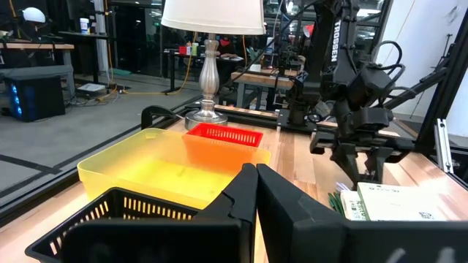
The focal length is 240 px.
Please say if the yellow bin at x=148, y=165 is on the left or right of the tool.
Confirmed: left.
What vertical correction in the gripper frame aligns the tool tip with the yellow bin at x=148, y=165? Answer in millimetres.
Shift 162 millimetres down.
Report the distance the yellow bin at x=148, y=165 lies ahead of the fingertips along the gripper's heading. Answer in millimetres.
Estimated 319 millimetres.
